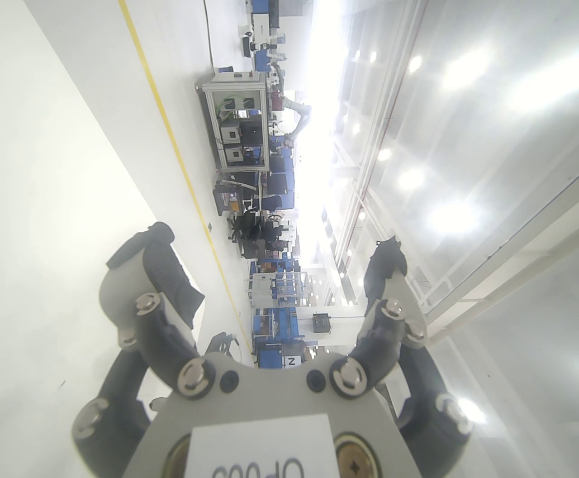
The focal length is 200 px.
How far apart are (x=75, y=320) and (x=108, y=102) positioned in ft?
5.102

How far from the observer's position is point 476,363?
393.6cm

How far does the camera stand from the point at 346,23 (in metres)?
4.423

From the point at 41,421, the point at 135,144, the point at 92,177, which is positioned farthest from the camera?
the point at 135,144

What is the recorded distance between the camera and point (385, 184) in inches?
205.96

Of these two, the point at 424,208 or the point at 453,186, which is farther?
the point at 424,208

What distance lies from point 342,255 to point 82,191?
7.111 metres

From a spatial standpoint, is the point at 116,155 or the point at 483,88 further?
the point at 483,88

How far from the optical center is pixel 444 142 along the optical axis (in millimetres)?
3644

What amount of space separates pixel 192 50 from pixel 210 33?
974 mm

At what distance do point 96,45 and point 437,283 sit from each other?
582.0 cm

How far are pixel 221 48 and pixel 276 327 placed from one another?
6.991m

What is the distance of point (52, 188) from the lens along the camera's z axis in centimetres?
30.8

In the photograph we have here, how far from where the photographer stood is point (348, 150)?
230.11 inches

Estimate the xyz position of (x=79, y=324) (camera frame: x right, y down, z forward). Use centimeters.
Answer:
(-33.8, 14.8, 34.4)

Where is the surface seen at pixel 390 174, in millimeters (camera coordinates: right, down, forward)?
(2787, -1552, 5014)

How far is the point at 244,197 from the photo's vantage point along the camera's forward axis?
3.614m

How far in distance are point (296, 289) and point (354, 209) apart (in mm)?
3155

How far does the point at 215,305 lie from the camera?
3.186m

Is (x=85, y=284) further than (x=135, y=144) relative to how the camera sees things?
No

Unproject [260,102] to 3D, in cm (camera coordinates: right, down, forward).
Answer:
(-25.3, -192.1, 288.6)

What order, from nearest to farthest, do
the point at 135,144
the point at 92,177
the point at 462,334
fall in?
the point at 92,177 < the point at 135,144 < the point at 462,334

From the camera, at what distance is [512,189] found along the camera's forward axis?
9.279 ft
